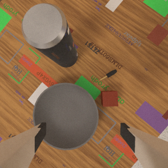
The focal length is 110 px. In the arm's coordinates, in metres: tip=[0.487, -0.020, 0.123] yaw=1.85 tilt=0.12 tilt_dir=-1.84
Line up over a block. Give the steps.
Block: at (109, 98)
Going straight down, the gripper lands at: (85, 111)
Offset right in the picture ≈ 0.048 m
Offset up in the picture ≈ 0.032 m
Picture right, in the arm's axes = (cos(yaw), sin(yaw)) = (cos(1.85), sin(1.85)) = (-0.276, 0.961)
Picture up, in the arm's axes = (-sin(yaw), cos(yaw)) = (-0.961, -0.276)
Move = offset right · picture right + offset up · picture up = 0.048 · (-0.276, 0.961) + 0.032 · (-0.961, -0.276) = (-0.044, 0.037) m
Goal = tip + move = (0.487, -0.020) + (-0.044, 0.037) = (0.443, 0.017) m
Length of the move = √((-0.044)² + 0.037²) = 0.057 m
Lined up to begin with (within 0.02 m)? 0.057 ≥ 0.02, so no
